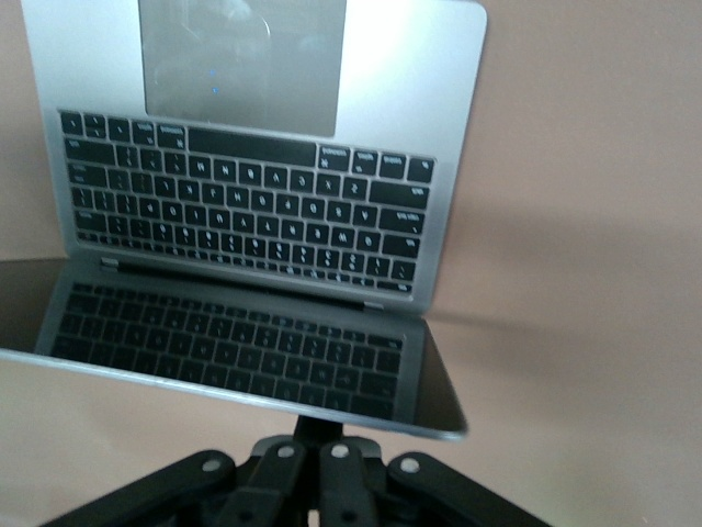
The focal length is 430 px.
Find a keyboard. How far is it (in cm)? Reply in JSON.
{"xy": [298, 209], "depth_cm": 31.1}
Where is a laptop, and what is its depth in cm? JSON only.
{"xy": [255, 154], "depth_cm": 30.0}
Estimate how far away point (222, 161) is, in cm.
30.6
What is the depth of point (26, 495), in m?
0.49
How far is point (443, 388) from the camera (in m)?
0.23
